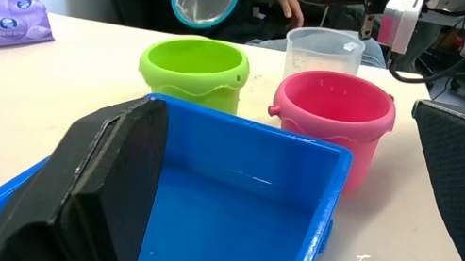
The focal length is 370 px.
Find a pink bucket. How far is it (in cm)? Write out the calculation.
Location: (338, 107)
Opposite edges: (297, 73), (374, 149)
Size in pixels = √((374 − 297)² + (149 − 73)²) = 108 px
Real size ≈ 11.0 cm
Depth = focal length × real size ÷ size in pixels = 370 × 11.0 ÷ 108 = 37.7 cm
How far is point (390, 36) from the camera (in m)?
0.35
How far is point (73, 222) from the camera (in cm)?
5.7
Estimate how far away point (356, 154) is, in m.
0.32
